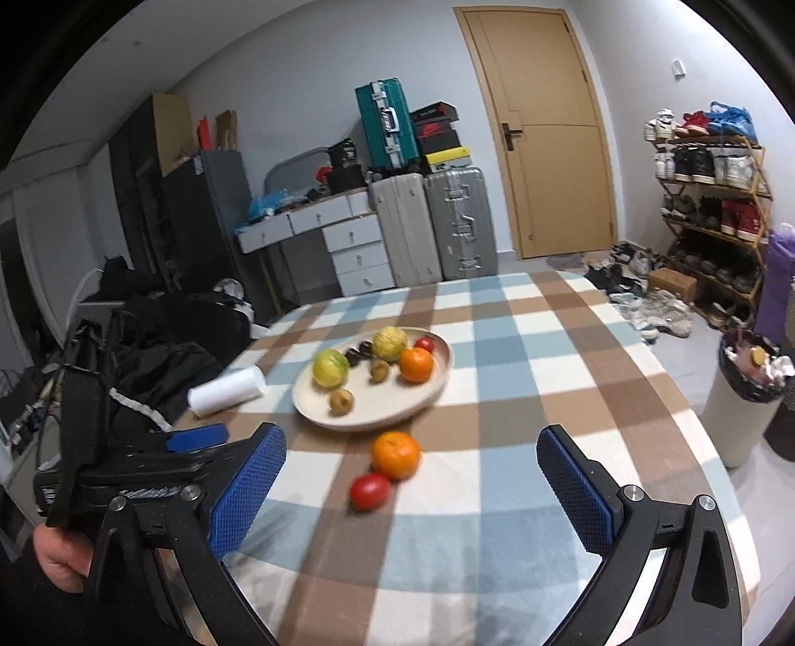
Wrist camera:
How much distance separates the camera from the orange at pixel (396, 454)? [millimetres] It's 229 mm away.
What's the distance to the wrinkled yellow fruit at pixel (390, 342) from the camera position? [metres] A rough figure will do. It's about 0.38 m away.
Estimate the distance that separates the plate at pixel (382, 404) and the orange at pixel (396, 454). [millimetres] Roughly 108 mm in a straight line.
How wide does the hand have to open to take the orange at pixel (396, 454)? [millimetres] Roughly 40 mm.
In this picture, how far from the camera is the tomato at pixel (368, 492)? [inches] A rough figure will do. About 8 in.
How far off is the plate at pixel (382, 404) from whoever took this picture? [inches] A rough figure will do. The camera is 13 in from the plate at pixel (382, 404).
